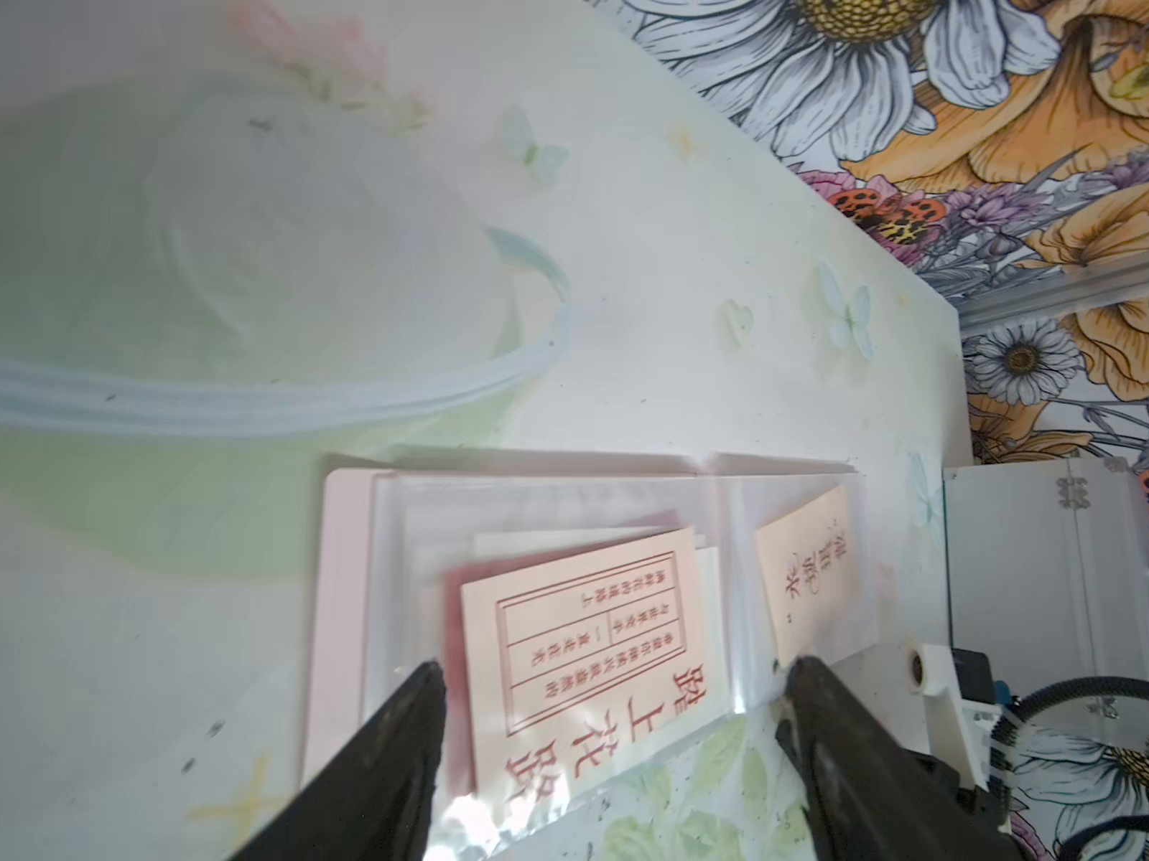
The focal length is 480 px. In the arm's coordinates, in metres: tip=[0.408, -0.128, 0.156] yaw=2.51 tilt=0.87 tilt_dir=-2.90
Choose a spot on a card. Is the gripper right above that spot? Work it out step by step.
Card: pixel (594, 656)
Where the gripper would land: (419, 585)
Offset right in the picture: about 0.084 m
Offset up in the picture: about -0.040 m
Picture right, in the arm's axes = (cos(yaw), sin(yaw)) = (cos(2.51), sin(2.51)) = (-0.807, 0.590)
Picture up, in the arm's axes = (-sin(yaw), cos(yaw)) = (-0.590, -0.807)
Move = offset right * picture right + offset up * picture up = 0.084 * (-0.807, 0.590) + (-0.040) * (-0.590, -0.807) = (-0.044, 0.082) m
Target = tip + move = (0.408, -0.128) + (-0.044, 0.082) = (0.364, -0.046) m
Distance to move = sqrt((-0.044)^2 + 0.082^2) = 0.093 m
Lined up (within 0.02 m)? 0.093 >= 0.02, so no
